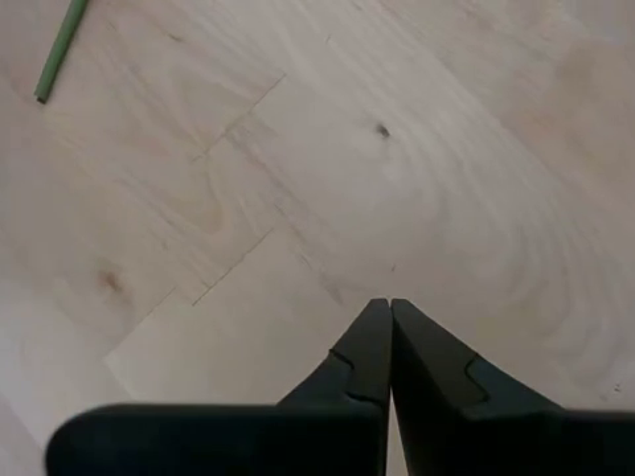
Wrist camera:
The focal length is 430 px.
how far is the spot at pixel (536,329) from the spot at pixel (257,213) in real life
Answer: 4.5 inches.
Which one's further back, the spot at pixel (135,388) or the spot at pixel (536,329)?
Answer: The spot at pixel (135,388).
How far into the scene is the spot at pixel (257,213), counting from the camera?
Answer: 6.9 inches.
